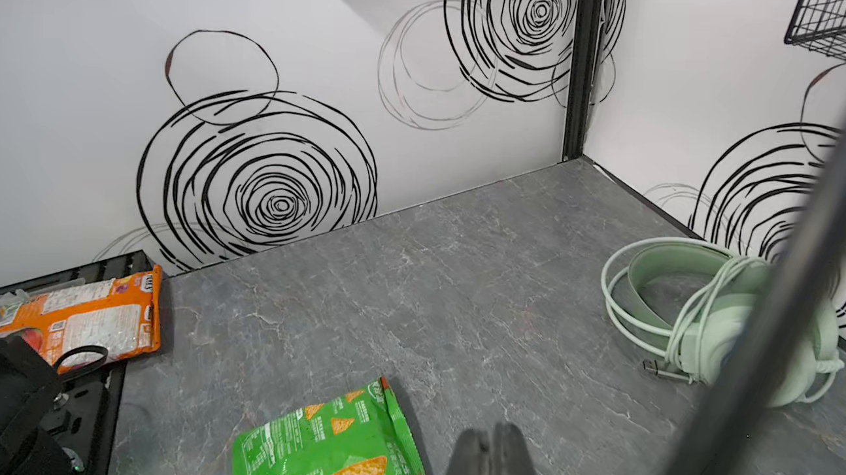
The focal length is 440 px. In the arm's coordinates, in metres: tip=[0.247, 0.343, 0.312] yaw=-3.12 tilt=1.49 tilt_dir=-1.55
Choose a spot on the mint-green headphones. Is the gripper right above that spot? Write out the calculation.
Mint-green headphones: pixel (722, 316)
Going straight down, the gripper lands: below the image
Offset right in the image ≈ 0.226 m
Offset up in the image ≈ 0.236 m
Image right, in the arm's axes = (cos(yaw), sin(yaw)) = (cos(-3.12), sin(-3.12)) = (-1.000, -0.022)
Image up, in the arm's axes = (-sin(yaw), cos(yaw)) = (0.022, -1.000)
Move = offset right × image right + offset up × image up = 0.226 × (-1.000, -0.022) + 0.236 × (0.022, -1.000) = (-0.221, -0.241) m
Goal = tip + move = (0.247, 0.343) + (-0.221, -0.241) = (0.026, 0.102) m
Distance to move = √((-0.221)² + (-0.241)²) = 0.327 m
Lined up (within 0.02 m)? 0.327 ≥ 0.02, so no
